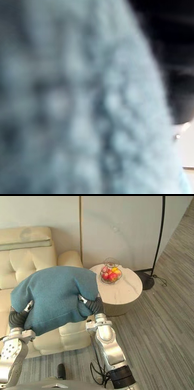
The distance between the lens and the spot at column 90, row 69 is 7.7 cm.
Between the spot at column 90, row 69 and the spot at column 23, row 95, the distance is 3.2 cm.
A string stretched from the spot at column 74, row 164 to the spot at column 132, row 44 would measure 7.0 cm.
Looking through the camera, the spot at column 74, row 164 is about 6.5 cm away.
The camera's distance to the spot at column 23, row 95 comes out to 6.1 cm.
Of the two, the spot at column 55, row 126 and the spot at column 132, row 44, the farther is the spot at column 132, row 44.
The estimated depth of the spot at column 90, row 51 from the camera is 7.8 cm.
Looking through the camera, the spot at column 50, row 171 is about 6.0 cm away.
